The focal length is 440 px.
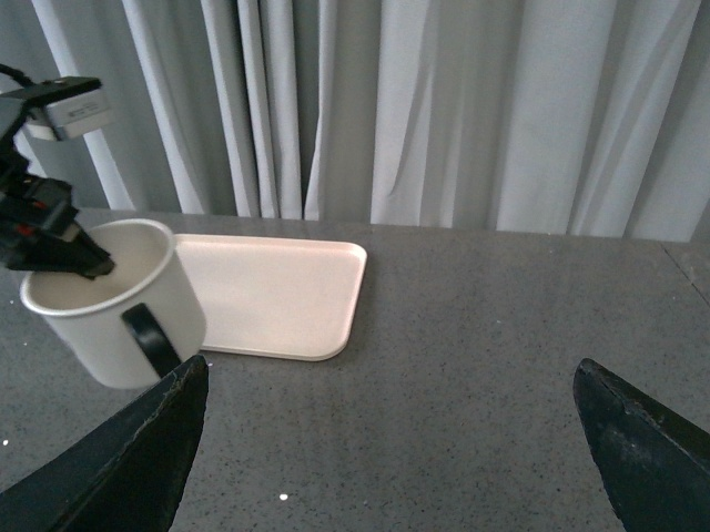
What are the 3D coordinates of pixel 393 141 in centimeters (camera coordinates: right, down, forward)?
(5.0, -17.2, 58.5)

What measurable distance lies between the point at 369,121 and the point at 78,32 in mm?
421

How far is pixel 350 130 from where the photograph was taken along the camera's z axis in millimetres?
619

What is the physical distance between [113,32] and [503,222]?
618 mm

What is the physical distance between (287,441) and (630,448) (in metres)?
0.318

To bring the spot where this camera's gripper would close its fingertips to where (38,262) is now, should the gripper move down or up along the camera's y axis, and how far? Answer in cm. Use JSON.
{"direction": "up", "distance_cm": 2.9}

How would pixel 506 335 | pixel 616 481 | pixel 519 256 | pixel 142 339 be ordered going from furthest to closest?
pixel 519 256, pixel 506 335, pixel 142 339, pixel 616 481

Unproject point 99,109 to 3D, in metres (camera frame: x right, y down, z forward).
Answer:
(-0.173, -0.109, 0.295)

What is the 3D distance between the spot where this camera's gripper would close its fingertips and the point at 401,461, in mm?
277

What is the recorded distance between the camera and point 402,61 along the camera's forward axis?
0.517 m

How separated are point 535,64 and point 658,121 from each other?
162mm

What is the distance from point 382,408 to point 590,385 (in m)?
0.311

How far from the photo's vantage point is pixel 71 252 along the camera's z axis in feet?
1.026

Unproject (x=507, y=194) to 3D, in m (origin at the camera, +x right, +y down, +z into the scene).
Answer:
(0.215, -0.109, 0.623)

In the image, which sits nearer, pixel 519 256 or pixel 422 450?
pixel 422 450

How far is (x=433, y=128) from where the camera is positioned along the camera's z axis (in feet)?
1.866

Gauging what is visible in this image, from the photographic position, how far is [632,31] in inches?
18.88

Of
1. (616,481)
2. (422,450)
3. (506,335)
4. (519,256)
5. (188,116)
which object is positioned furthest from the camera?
(188,116)

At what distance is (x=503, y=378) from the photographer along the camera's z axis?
41.5 cm

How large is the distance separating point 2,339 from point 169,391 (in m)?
0.520

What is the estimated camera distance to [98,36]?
619 mm

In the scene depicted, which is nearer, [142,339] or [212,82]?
[142,339]

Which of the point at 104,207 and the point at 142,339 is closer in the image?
the point at 142,339

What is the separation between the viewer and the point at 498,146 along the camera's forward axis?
60.5 cm

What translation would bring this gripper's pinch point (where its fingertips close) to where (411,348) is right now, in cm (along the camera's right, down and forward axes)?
(4.9, 5.6, 35.0)

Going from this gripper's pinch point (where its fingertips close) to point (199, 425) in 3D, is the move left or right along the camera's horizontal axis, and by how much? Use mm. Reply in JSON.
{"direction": "left", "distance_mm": 41}

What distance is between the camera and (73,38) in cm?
60.1
